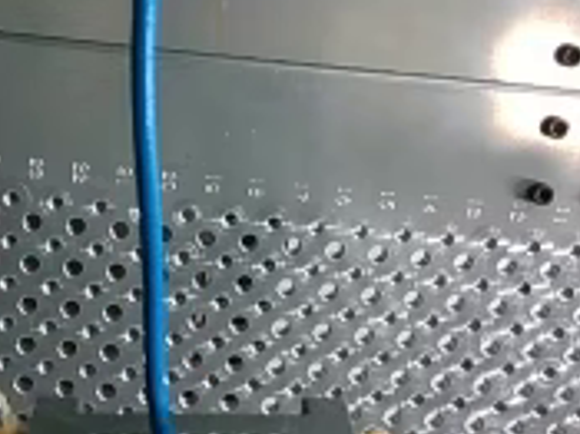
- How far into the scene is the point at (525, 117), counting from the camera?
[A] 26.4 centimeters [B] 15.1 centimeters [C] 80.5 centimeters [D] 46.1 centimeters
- D
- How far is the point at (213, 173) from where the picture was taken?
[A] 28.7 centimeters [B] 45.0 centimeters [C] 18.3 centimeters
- B
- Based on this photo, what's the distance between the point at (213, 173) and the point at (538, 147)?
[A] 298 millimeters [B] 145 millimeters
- B
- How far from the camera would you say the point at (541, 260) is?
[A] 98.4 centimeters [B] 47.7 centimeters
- B
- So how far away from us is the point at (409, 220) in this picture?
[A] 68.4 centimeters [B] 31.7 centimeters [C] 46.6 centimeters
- C
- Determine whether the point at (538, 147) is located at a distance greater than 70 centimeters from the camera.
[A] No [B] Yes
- A
